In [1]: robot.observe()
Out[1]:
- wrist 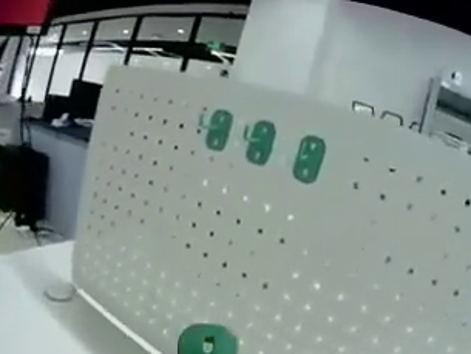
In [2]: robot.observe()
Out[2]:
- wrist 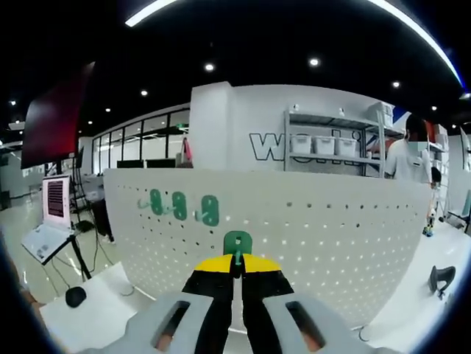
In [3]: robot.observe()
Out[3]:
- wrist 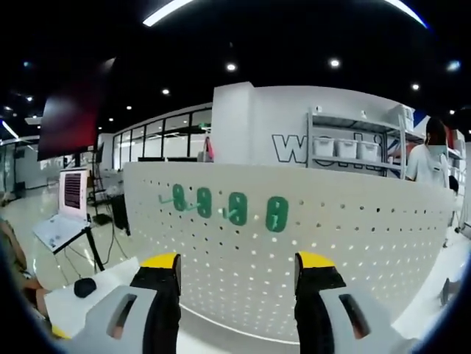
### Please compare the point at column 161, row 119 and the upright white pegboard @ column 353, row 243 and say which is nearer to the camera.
the upright white pegboard @ column 353, row 243

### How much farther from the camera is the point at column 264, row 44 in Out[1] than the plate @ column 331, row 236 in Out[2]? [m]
2.49 meters

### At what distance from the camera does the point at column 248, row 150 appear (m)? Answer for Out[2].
2.61 meters

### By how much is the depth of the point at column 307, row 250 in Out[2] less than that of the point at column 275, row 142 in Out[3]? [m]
2.32 meters

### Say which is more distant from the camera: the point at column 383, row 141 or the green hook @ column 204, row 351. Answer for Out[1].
the point at column 383, row 141

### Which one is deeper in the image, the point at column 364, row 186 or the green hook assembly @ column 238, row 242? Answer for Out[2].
the point at column 364, row 186

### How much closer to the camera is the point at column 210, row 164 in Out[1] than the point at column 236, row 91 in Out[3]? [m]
2.05 meters

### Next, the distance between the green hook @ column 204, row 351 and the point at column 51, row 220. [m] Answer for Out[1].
2.59 meters

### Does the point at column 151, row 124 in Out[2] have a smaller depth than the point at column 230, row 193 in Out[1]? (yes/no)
no

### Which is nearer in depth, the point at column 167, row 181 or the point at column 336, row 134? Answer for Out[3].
the point at column 167, row 181

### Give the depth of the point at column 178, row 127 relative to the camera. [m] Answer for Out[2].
3.42 meters

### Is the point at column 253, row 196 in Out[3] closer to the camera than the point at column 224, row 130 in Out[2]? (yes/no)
yes

